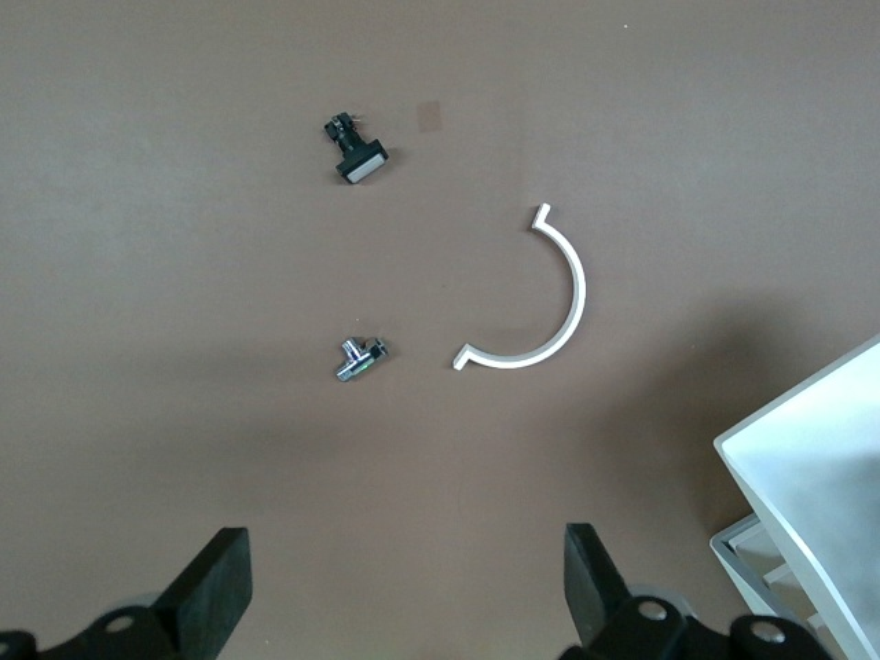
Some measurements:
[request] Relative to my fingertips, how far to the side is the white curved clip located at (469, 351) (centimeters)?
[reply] Right 3.7 centimeters.
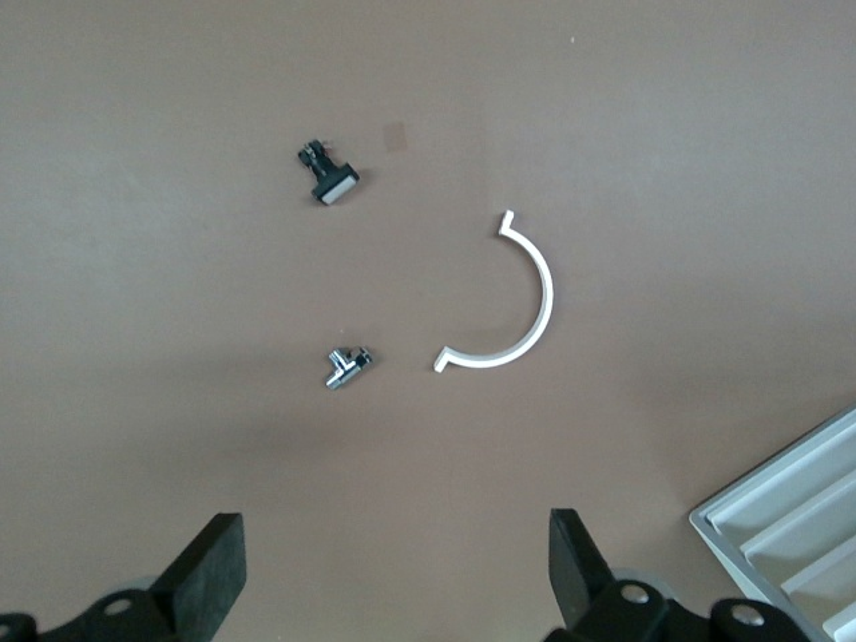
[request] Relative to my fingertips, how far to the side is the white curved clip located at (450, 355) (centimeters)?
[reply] Right 3.0 centimeters.
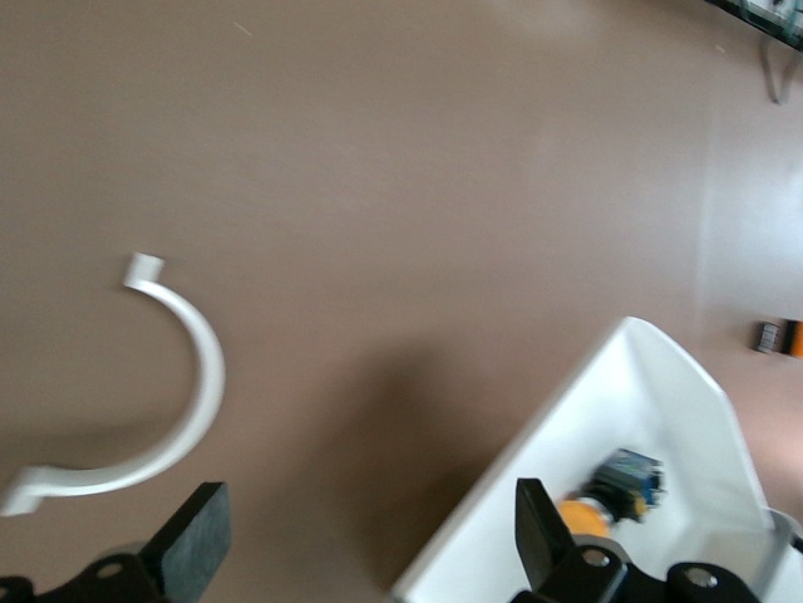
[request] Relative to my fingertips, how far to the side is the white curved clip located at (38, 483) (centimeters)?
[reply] Left 24.7 centimeters.
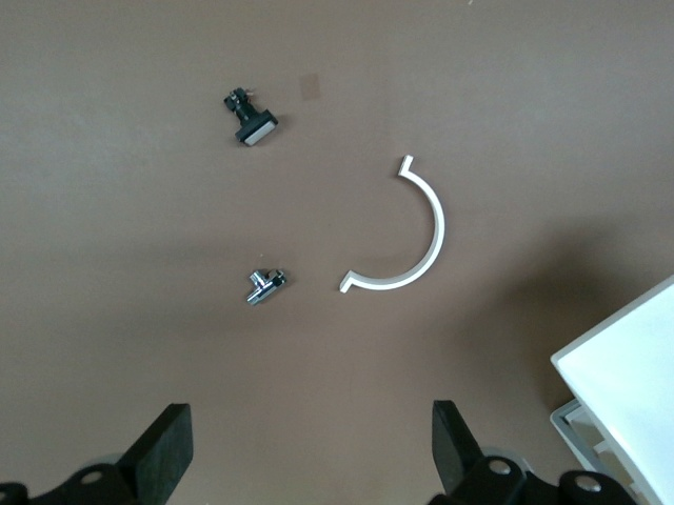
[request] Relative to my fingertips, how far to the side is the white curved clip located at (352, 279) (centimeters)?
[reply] Right 2.5 centimeters.
